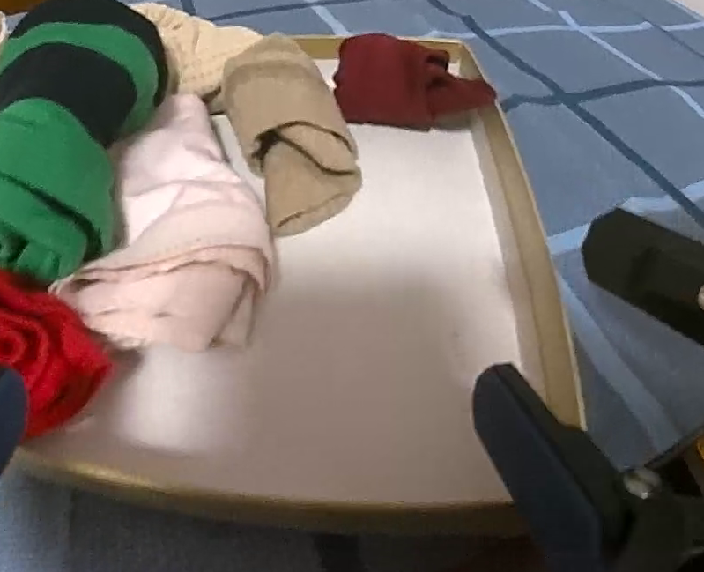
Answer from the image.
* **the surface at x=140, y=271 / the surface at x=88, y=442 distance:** 5.7 centimetres
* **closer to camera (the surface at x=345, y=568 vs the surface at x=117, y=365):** the surface at x=345, y=568
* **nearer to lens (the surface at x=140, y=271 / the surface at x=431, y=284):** the surface at x=140, y=271
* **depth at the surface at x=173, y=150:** 20.2 centimetres
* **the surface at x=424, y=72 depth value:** 23.8 centimetres
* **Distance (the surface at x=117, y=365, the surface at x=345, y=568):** 9.7 centimetres
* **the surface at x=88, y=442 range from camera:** 14.5 centimetres
